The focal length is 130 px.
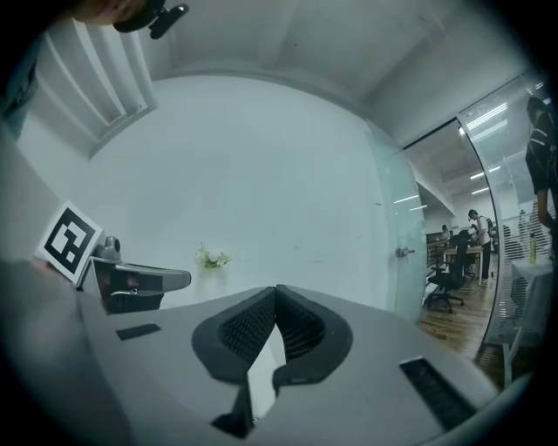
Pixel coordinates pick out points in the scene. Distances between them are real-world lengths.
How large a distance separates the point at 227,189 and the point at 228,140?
1.091 ft

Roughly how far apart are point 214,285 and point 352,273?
0.808m

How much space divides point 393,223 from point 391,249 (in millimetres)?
232

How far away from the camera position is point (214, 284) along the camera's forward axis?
545 millimetres

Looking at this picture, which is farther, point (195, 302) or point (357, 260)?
point (357, 260)

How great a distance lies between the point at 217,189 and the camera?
2.083 ft

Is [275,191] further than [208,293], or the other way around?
[275,191]

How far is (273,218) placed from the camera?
2.250 feet

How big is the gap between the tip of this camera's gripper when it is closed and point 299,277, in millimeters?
618

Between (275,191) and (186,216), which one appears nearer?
(186,216)

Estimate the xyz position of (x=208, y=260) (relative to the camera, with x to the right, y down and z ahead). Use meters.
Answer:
(-0.246, 0.139, 0.421)

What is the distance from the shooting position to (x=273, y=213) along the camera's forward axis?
2.265ft

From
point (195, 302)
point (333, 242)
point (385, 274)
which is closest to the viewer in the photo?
point (195, 302)

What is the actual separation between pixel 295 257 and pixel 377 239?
2.355ft

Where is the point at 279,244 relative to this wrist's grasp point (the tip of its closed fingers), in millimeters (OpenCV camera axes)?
(10, 66, 562)

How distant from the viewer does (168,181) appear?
56.8 cm

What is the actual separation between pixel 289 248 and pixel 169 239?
0.609 m

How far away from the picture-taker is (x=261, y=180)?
0.709m

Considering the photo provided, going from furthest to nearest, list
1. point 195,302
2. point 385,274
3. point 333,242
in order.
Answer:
point 385,274 > point 333,242 > point 195,302

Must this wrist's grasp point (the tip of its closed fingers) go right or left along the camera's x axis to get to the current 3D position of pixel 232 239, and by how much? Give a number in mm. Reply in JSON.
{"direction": "left", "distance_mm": 217}

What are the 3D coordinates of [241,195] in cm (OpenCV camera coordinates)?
(-19.6, -13.4, 66.2)

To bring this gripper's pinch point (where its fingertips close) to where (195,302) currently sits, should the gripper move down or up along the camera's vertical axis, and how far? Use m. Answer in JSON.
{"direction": "down", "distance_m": 0.331}

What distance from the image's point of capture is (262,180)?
2.329 feet

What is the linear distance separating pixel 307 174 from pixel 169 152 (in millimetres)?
856

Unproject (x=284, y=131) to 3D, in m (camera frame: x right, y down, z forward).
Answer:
(0.041, -0.632, 0.824)

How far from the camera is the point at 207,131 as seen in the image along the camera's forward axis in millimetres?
676

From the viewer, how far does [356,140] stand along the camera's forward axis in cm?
105.2
